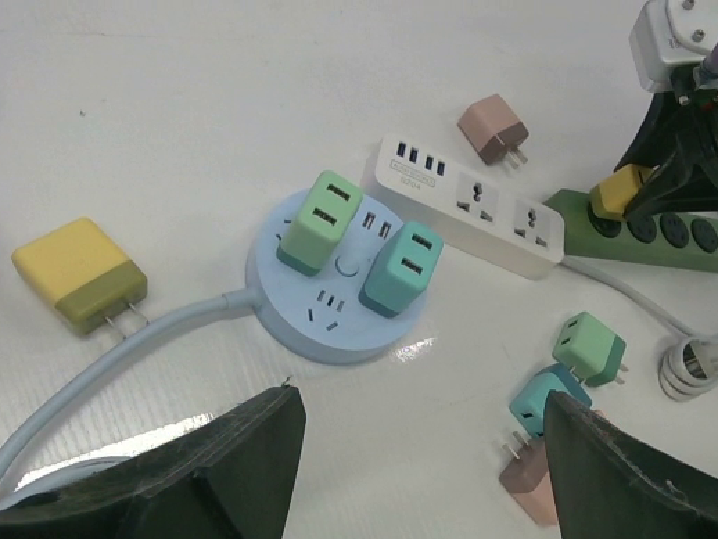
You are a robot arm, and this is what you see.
Which is nearer to the camera, would you say: the white power strip @ (478, 218) or the green power strip @ (675, 241)? The white power strip is closer to the camera.
I'd like the distance from the camera to the round blue socket hub @ (315, 315). Give it in cm. It's about 30.6 centimeters away.
Need depth of the yellow plug @ (75, 266) from the camera. Give it in cm. Maybe 25.6 centimeters.
